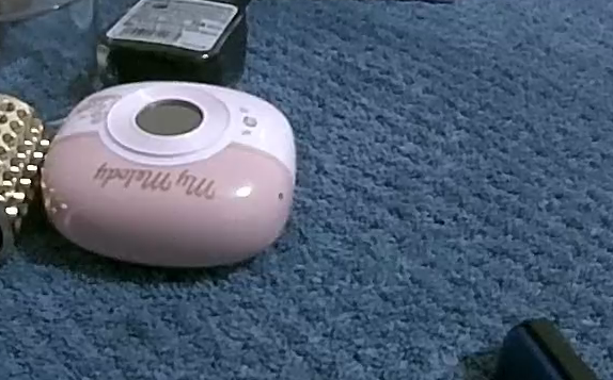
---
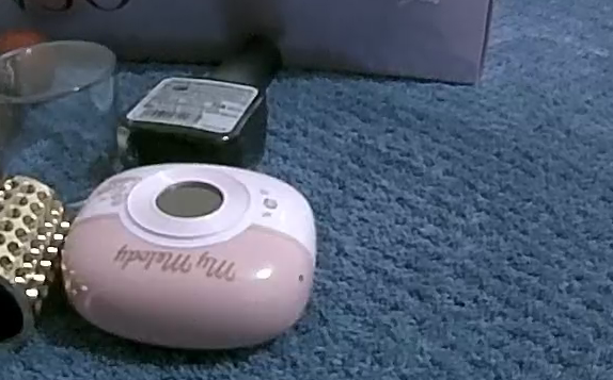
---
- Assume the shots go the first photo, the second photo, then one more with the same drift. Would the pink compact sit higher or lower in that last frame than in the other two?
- Lower.
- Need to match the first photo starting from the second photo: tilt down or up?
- Down.
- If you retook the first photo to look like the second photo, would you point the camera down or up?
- Up.
